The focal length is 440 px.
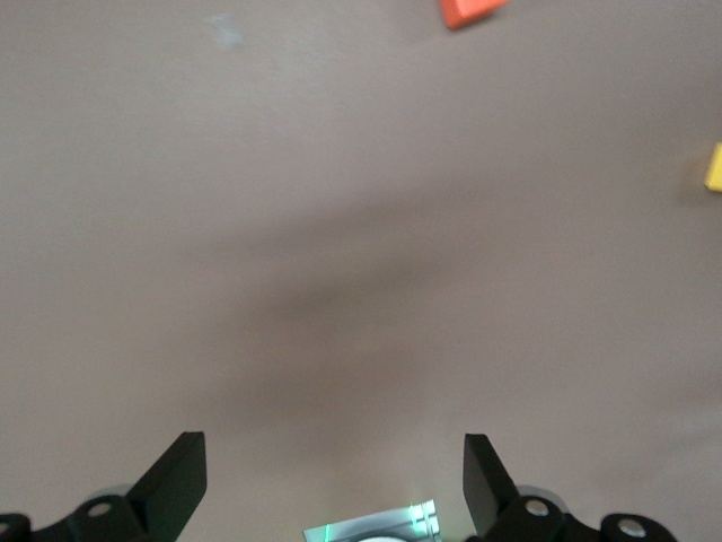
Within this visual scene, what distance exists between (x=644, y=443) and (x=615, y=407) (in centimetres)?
8.8

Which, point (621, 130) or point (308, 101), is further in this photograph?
point (621, 130)

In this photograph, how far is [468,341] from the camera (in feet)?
1.815

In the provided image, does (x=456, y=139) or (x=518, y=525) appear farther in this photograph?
(x=456, y=139)

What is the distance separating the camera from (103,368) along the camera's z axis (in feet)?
1.711

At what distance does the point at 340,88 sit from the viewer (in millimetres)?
448

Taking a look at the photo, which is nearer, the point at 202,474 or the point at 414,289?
the point at 202,474

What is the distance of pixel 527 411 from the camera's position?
0.595m

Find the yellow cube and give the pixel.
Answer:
(713, 168)

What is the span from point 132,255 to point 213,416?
0.223m

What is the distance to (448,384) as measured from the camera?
1.870 feet

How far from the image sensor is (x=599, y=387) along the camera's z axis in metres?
0.594

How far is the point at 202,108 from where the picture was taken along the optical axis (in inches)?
17.43

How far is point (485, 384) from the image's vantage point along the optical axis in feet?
1.886

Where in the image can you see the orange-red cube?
(470, 10)

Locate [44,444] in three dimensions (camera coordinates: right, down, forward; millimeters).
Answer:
(-403, 212, 546)

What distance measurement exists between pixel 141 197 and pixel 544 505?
477mm

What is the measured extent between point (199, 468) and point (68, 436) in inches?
20.87

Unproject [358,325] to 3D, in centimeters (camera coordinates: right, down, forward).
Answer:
(-0.8, 6.1, 53.3)
